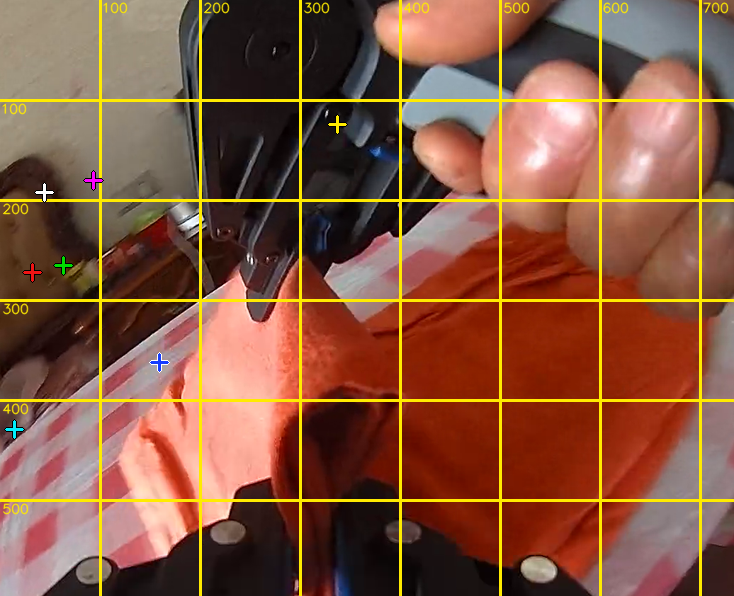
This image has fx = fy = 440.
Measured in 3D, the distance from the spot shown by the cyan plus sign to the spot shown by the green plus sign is 24.1 inches.
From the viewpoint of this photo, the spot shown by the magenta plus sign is 51.3 inches away.
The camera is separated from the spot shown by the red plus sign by 46.6 inches.
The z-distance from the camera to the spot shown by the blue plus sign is 18.3 inches.
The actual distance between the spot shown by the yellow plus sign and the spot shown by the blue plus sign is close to 17.3 inches.
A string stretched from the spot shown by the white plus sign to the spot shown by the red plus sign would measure 11.3 inches.
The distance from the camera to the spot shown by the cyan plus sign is 34.1 inches.
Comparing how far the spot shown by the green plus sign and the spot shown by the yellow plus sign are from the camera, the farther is the spot shown by the green plus sign.
